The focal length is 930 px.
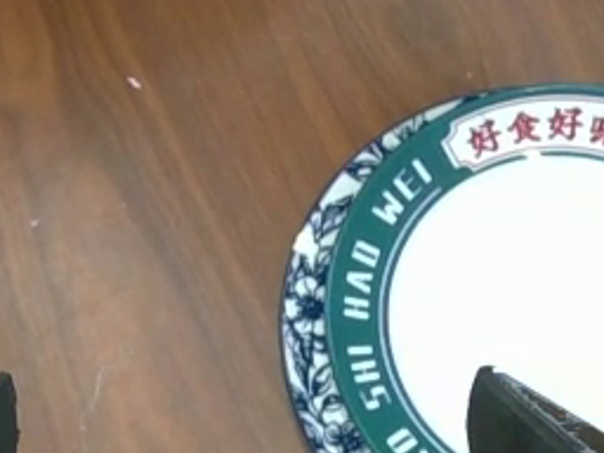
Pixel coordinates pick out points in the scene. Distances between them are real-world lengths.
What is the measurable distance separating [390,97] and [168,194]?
117mm

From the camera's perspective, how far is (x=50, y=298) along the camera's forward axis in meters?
0.443

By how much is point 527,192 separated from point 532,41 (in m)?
0.086

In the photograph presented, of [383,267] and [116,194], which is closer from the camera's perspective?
[383,267]

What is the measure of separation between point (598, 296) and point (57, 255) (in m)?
0.251

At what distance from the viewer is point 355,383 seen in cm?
38.4

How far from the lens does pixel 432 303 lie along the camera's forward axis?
0.404 meters

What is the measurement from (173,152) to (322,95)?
0.257ft

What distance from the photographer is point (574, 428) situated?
117mm

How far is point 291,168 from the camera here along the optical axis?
451mm

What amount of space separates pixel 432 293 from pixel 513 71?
0.122 m

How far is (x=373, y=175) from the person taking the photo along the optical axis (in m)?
0.410

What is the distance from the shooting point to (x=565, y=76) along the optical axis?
45.1 cm

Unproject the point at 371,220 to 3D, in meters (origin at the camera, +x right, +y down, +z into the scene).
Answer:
(0.030, -0.002, 0.408)

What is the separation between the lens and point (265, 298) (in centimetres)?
43.1

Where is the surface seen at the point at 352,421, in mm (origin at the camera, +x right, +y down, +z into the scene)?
(20, 80, 377)

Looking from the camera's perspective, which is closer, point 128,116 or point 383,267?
point 383,267

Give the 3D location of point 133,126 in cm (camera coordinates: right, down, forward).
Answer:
(-8.6, -5.0, 46.9)

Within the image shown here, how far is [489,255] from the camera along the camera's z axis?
411mm

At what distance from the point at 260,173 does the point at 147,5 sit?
0.116m
